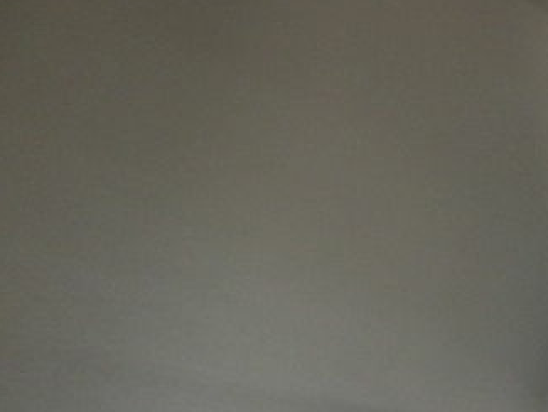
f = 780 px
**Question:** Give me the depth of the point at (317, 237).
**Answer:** 44.5cm

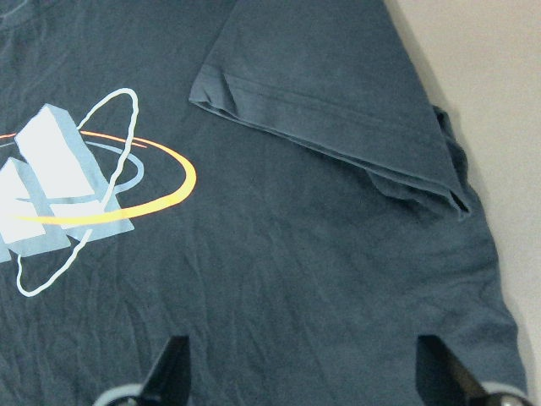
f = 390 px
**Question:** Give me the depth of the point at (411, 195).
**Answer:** 20.2cm

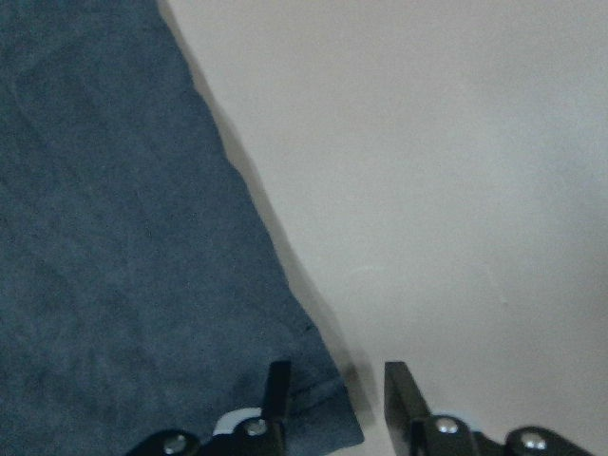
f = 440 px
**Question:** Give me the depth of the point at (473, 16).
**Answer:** 17.7cm

